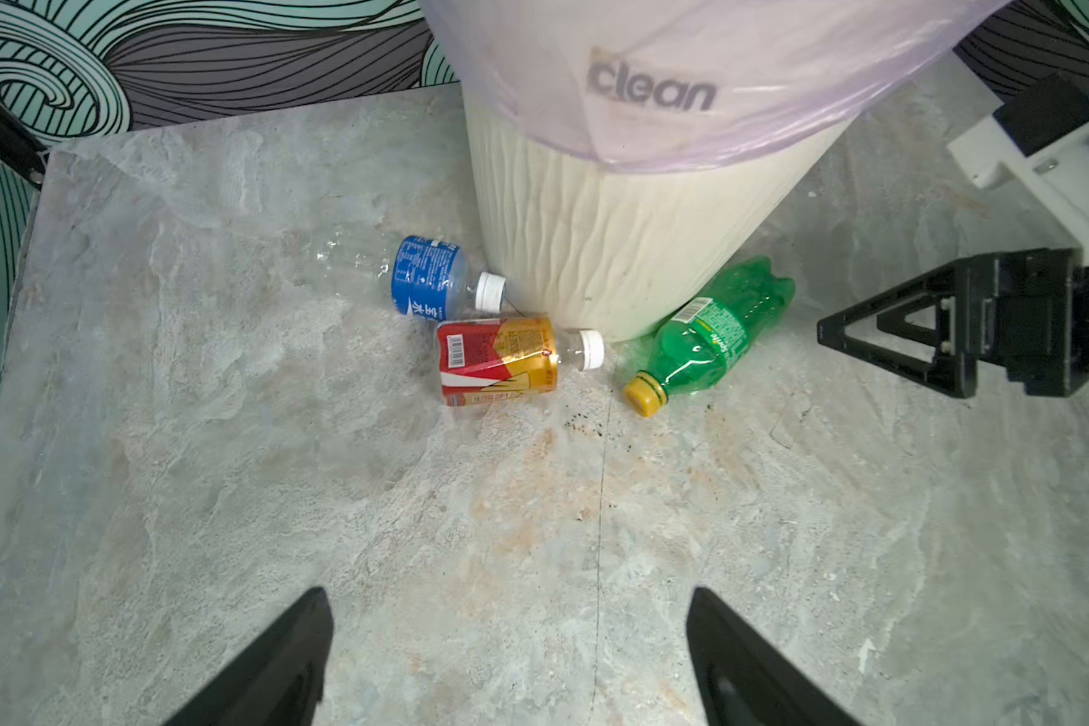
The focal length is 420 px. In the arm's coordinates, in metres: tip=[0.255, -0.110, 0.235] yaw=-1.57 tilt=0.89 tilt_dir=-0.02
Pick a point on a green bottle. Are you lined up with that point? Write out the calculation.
Green bottle: pixel (704, 338)
Going straight down, the gripper lands at: (499, 581)
Gap right in the image ≈ 0.157 m
Gap up in the image ≈ 0.156 m
Image right, in the arm's axes = (cos(yaw), sin(yaw)) = (cos(-1.57), sin(-1.57)) = (0.001, -1.000)
Image up, in the arm's axes = (-sin(yaw), cos(yaw)) = (1.000, 0.001)
Move = gap right × image right + gap up × image up = 0.157 × (0.001, -1.000) + 0.156 × (1.000, 0.001) = (0.156, -0.157) m
Target = tip + move = (0.255, -0.110) + (0.156, -0.157) = (0.411, -0.267) m
Distance to move = √(0.156² + (-0.157)²) = 0.221 m
Lined up (within 0.02 m)? 0.221 ≥ 0.02, so no
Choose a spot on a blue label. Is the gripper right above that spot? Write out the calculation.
Blue label: pixel (420, 287)
Going straight down, the gripper lands at: (499, 581)
Gap right in the image ≈ -0.063 m
Gap up in the image ≈ 0.199 m
Image right, in the arm's axes = (cos(yaw), sin(yaw)) = (cos(-1.57), sin(-1.57)) = (0.001, -1.000)
Image up, in the arm's axes = (-sin(yaw), cos(yaw)) = (1.000, 0.001)
Move = gap right × image right + gap up × image up = -0.063 × (0.001, -1.000) + 0.199 × (1.000, 0.001) = (0.199, 0.063) m
Target = tip + move = (0.255, -0.110) + (0.199, 0.063) = (0.454, -0.047) m
Distance to move = √(0.199² + 0.063²) = 0.209 m
Lined up (within 0.02 m)? 0.209 ≥ 0.02, so no
